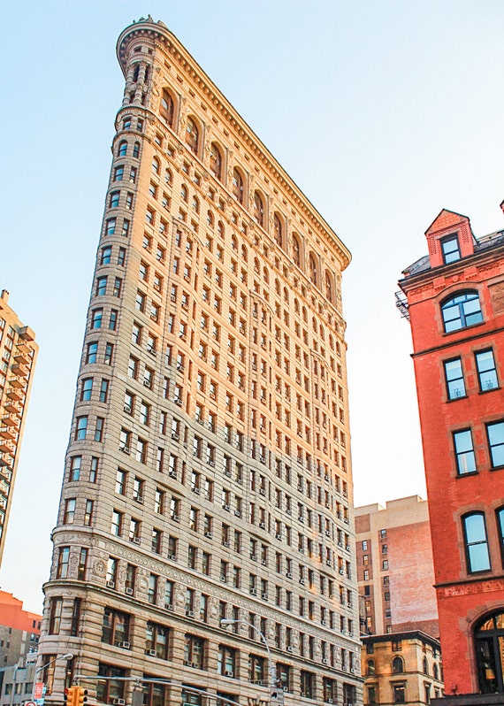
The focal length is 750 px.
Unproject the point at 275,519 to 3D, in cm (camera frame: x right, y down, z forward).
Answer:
(240, 1704, 7675)

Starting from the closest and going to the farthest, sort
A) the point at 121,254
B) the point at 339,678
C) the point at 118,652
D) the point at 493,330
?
the point at 493,330 < the point at 118,652 < the point at 121,254 < the point at 339,678

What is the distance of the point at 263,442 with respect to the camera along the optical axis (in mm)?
78812

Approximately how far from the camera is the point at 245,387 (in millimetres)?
78000

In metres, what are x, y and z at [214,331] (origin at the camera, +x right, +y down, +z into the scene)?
(-3.78, -2.18, 75.56)

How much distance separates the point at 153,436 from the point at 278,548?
21.8m

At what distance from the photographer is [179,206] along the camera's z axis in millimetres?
76375

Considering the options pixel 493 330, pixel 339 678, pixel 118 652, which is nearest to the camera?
pixel 493 330

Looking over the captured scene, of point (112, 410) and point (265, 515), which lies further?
point (265, 515)

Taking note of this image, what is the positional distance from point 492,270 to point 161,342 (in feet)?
107

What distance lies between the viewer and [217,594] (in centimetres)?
6331

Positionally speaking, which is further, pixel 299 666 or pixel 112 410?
pixel 299 666

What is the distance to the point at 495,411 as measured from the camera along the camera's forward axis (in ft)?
123

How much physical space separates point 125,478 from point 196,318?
20.4 metres

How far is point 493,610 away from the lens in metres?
33.2

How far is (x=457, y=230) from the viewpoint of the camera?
4441cm

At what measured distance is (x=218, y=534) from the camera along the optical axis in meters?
66.2

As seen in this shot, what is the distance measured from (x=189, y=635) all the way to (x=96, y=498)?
14237 mm

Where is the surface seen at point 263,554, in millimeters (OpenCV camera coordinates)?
(1073, 19531, 72875)

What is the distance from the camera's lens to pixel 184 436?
214ft

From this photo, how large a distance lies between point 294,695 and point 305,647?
557cm

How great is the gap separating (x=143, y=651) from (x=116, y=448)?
14.6m
